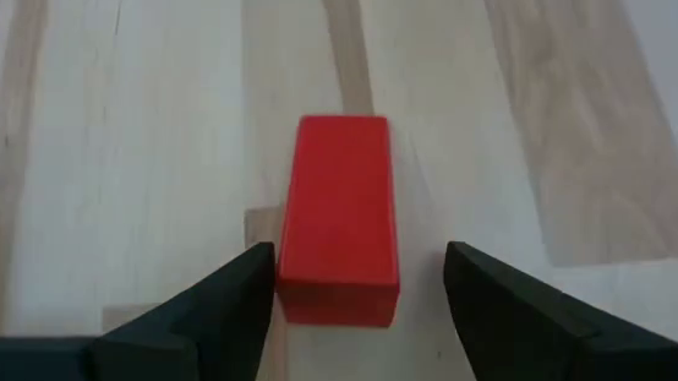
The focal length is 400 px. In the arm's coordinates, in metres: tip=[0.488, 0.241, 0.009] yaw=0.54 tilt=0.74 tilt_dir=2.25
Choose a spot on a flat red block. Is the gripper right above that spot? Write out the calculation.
Flat red block: pixel (338, 219)
Where the gripper would land: (361, 260)
Error right in the picture ≈ -0.005 m
Error up in the picture ≈ 0.008 m
Picture right, in the arm's axes = (cos(yaw), sin(yaw)) = (cos(0.54), sin(0.54)) = (0.858, 0.514)
Picture up, in the arm's axes = (-sin(yaw), cos(yaw)) = (-0.514, 0.858)
Move = error right × picture right + error up × picture up = -0.005 × (0.858, 0.514) + 0.008 × (-0.514, 0.858) = (-0.008, 0.004) m
Target = tip + move = (0.488, 0.241) + (-0.008, 0.004) = (0.480, 0.245) m
Distance to move = √((-0.008)² + 0.004²) = 0.009 m
Lined up (within 0.02 m)? 0.009 < 0.02, so yes
